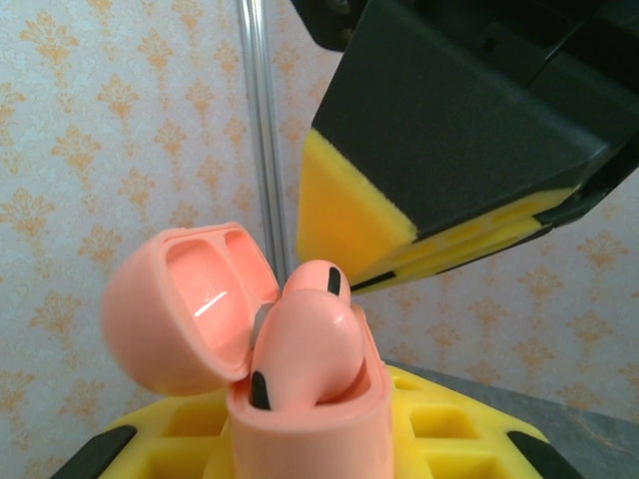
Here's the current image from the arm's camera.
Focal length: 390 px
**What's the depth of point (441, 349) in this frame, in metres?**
Approximately 0.708 m.

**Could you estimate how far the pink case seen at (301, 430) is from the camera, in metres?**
Its depth is about 0.042 m.

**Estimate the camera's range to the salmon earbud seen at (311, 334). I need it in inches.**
2.0 in.

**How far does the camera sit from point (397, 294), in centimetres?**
Close to 72.2 cm.

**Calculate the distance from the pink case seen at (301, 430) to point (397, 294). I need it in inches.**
It's about 27.6 in.

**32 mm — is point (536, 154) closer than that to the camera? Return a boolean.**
False

